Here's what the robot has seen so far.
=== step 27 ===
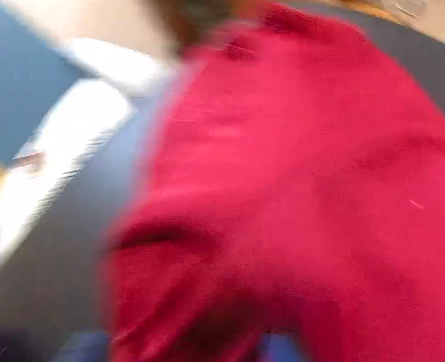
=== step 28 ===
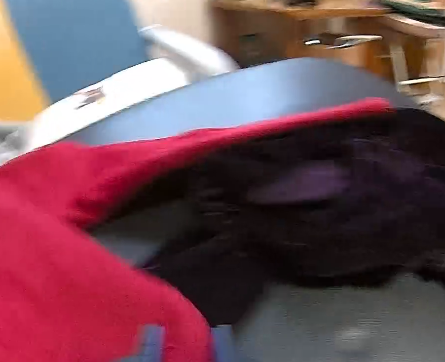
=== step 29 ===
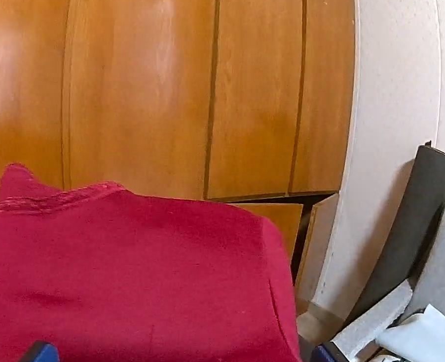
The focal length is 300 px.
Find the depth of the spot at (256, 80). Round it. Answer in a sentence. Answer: The depth is 36 inches.
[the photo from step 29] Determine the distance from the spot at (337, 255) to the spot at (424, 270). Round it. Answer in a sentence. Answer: It comes to 24 inches.
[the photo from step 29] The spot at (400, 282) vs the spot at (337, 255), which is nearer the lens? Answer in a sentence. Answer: The spot at (400, 282) is closest.
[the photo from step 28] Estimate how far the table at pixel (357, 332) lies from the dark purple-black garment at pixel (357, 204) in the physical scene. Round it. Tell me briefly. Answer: Approximately 4 inches.
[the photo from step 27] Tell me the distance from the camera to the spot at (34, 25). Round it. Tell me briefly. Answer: Maybe 25 inches.
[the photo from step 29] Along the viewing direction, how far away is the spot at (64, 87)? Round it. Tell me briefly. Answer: Depth: 22 inches.
